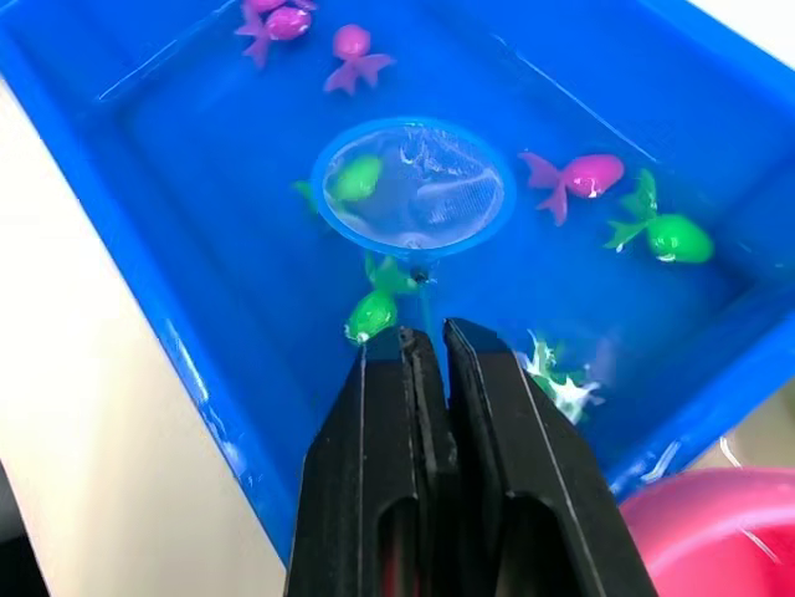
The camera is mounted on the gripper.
Suppose a caption reads 'the green fish at (357,180) appears on the right side of the tiny plastic toy fish at (675,236)'. Is the caption in error?
A) yes
B) no
Answer: A
If I put my fingers on the right side of the green fish at (357,180), from the camera's view, are they between the green fish at (357,180) and the tiny plastic toy fish at (675,236)?
A) yes
B) no
Answer: A
